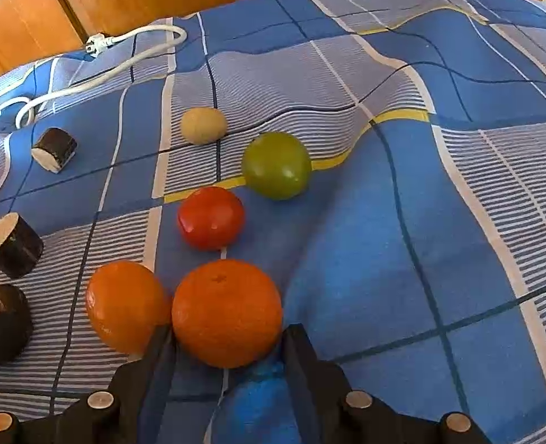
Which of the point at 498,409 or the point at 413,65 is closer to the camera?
the point at 498,409

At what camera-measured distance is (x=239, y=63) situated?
0.26 meters

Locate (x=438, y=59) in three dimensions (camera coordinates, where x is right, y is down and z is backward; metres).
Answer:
(0.114, -0.109, -0.194)

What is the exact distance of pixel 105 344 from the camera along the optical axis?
0.436 feet

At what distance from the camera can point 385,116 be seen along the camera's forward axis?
0.17 m

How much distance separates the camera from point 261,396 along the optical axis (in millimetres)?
110

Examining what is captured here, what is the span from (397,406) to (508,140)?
0.17 meters

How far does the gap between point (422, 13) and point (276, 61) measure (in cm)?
16.4

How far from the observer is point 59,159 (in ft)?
0.71

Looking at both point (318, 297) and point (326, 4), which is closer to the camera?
point (318, 297)

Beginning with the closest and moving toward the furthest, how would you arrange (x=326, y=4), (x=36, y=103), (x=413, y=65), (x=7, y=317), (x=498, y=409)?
1. (x=498, y=409)
2. (x=7, y=317)
3. (x=413, y=65)
4. (x=36, y=103)
5. (x=326, y=4)

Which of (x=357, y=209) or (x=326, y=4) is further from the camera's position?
(x=326, y=4)

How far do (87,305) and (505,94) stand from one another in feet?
0.95

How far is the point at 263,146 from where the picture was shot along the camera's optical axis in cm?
15.8

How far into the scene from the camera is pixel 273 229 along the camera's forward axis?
158 mm

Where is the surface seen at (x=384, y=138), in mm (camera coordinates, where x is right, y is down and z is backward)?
(56, -42, -163)

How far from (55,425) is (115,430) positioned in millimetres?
17

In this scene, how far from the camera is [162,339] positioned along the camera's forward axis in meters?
0.10

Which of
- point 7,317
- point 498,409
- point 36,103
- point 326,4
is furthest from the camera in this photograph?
point 326,4

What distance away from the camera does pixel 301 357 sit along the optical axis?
0.10 metres

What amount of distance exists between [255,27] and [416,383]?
326 mm

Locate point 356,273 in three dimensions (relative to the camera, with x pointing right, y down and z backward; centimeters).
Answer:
(3.4, 2.0, -13.5)

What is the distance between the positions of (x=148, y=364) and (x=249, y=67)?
0.24m
